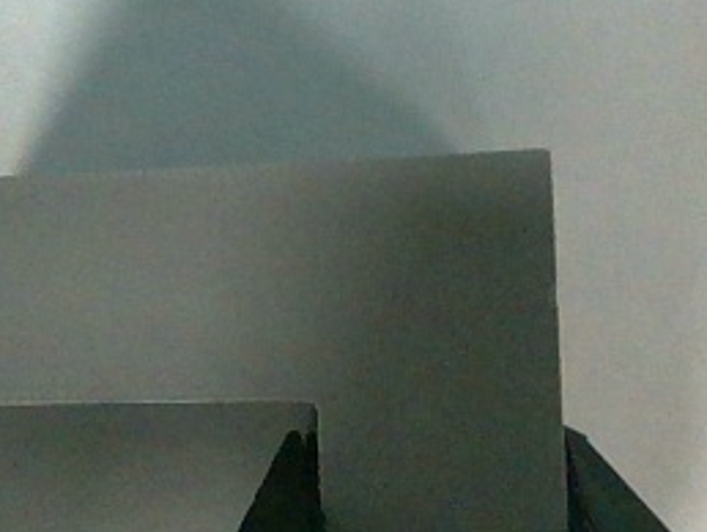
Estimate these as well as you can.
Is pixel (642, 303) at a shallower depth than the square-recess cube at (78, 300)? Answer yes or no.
no
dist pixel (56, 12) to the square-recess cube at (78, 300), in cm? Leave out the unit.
10.8
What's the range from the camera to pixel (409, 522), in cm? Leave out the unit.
8.9
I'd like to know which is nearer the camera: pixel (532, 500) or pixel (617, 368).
pixel (532, 500)
